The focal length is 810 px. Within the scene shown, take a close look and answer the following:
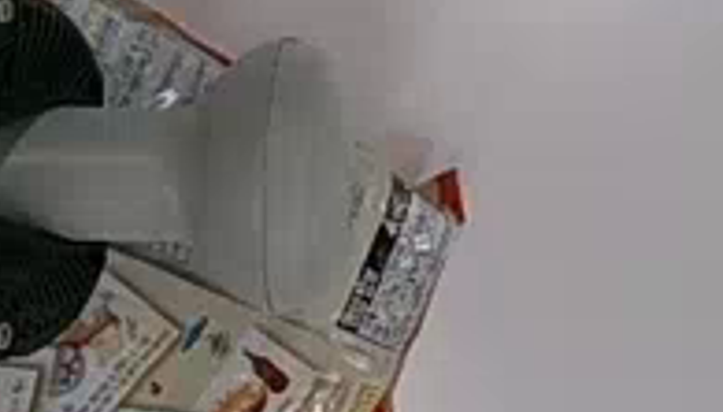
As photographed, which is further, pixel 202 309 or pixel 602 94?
pixel 602 94

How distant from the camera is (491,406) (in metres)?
0.380

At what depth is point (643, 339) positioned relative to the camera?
0.413 meters

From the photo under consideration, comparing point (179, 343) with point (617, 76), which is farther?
point (617, 76)

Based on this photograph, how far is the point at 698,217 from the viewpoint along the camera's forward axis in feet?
1.334

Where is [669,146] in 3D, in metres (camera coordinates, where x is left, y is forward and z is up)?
(-0.147, 0.386, 0.029)

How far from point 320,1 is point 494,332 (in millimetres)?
171

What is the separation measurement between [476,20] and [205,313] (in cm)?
16.1

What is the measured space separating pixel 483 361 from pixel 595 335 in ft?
0.212

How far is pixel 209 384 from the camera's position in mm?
248

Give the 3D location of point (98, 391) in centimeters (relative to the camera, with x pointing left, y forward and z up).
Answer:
(7.6, 23.4, -5.3)

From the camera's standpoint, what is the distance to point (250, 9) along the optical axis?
0.278m

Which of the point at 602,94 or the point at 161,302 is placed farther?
the point at 602,94

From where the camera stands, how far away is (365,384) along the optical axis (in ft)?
0.901

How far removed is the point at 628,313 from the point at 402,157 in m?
0.159

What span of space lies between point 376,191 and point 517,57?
0.104 m

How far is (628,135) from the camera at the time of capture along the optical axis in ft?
1.221

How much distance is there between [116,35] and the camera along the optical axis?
0.758ft

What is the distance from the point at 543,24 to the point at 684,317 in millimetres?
183

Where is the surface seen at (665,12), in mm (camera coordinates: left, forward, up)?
(-138, 363, 88)

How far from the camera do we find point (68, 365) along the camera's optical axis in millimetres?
229
